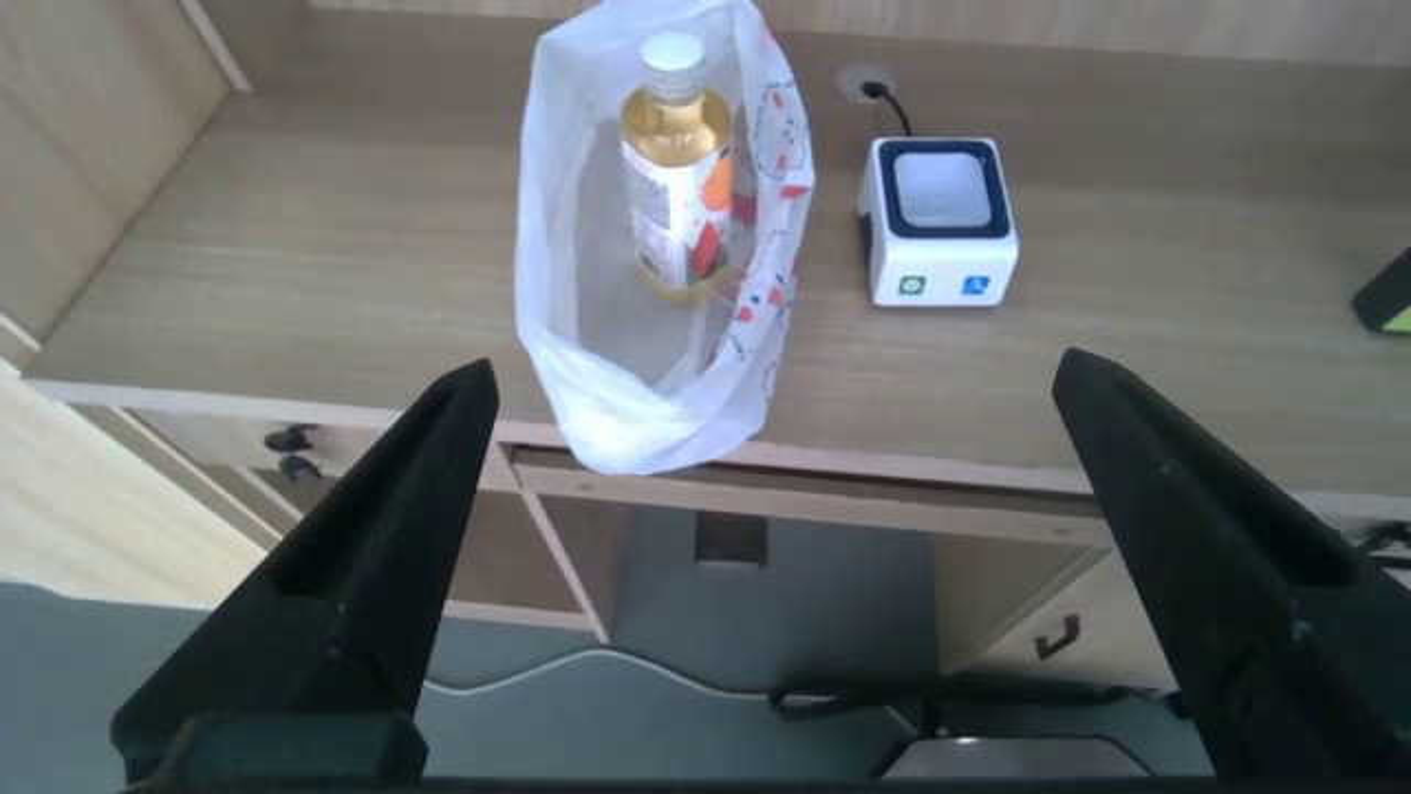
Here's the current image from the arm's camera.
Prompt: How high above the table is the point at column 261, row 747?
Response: Its height is 33.4 centimetres.

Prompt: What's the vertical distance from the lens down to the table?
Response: The camera is at 40.4 centimetres.

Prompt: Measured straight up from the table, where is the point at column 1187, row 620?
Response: It's 31.0 centimetres up.

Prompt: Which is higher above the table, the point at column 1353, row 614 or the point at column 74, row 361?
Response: It's the point at column 1353, row 614.

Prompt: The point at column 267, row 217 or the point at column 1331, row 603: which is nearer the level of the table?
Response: The point at column 267, row 217 is lower.

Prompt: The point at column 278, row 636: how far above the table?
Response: It's 32.7 centimetres up.

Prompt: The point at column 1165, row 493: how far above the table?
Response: It's 31.5 centimetres up.

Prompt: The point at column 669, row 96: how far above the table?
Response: Its height is 15.6 centimetres.

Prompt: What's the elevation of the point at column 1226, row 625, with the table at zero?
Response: Its height is 31.7 centimetres.

